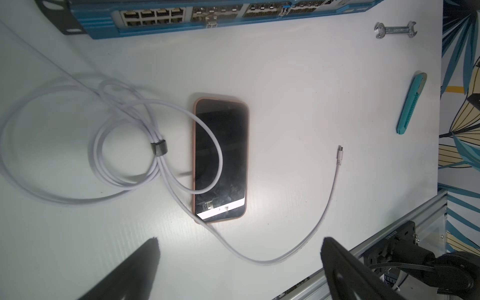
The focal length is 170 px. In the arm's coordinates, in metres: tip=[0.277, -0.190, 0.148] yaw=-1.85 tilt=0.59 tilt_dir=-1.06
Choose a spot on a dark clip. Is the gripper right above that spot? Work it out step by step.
Dark clip: at (158, 148)
Where the gripper would land: (199, 189)
Gap right in the image ≈ -0.042 m
Gap up in the image ≈ 0.045 m
Image right, in the arm's axes = (cos(yaw), sin(yaw)) = (cos(-1.85), sin(-1.85)) = (-0.276, -0.961)
Image up, in the arm's axes = (-sin(yaw), cos(yaw)) = (0.961, -0.276)
Move = gap right × image right + gap up × image up = -0.042 × (-0.276, -0.961) + 0.045 × (0.961, -0.276) = (0.055, 0.028) m
Target = tip + move = (0.277, -0.190) + (0.055, 0.028) = (0.332, -0.162) m
Length of the move = √(0.055² + 0.028²) = 0.062 m
Lined up (within 0.02 m)? 0.062 ≥ 0.02, so no
